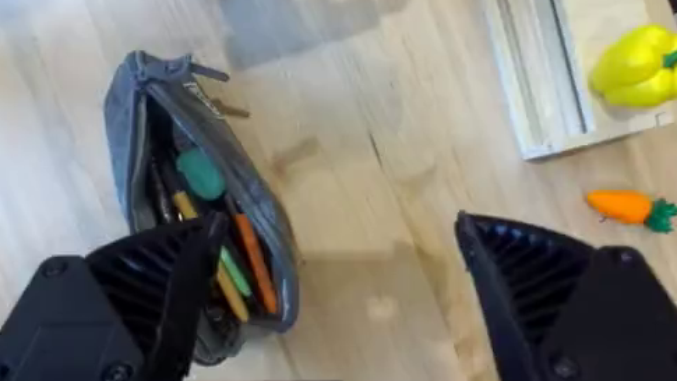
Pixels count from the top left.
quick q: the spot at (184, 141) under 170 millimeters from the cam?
no
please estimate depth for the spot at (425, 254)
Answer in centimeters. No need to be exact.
~45 centimeters
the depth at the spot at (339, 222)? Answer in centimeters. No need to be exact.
~44 centimeters
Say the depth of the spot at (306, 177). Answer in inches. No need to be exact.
~17 inches
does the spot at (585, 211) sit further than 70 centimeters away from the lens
no
